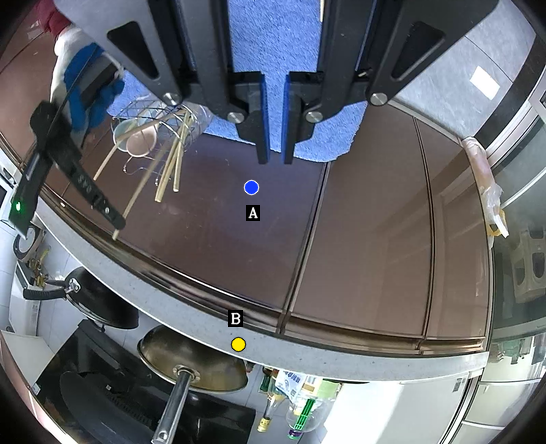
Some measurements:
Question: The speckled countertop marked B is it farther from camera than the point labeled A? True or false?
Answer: False.

